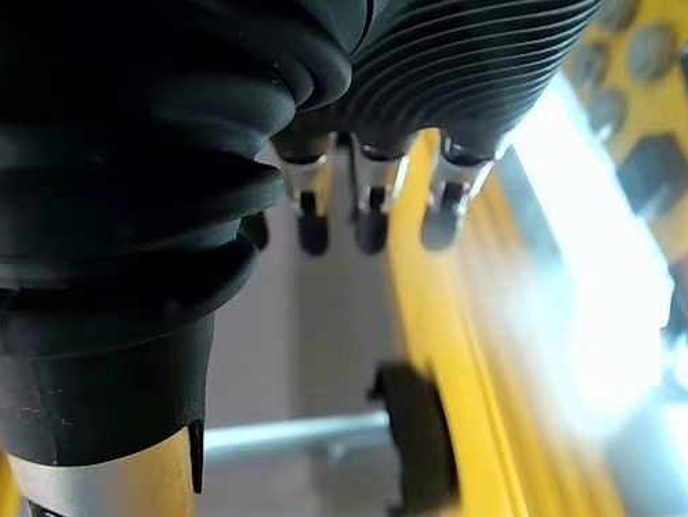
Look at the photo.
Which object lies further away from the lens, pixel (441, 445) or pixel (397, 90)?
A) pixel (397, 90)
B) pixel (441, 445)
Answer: B)
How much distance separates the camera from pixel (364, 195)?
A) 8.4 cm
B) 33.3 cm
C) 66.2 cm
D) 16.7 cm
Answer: D)
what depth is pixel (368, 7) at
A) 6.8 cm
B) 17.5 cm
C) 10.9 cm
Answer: A)
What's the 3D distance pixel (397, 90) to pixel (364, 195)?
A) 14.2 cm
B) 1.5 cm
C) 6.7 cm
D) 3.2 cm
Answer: C)
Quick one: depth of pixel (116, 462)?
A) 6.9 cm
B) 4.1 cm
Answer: A)
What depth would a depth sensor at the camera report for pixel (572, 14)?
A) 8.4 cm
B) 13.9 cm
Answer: A)
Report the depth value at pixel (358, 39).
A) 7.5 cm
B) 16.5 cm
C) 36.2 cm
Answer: A)
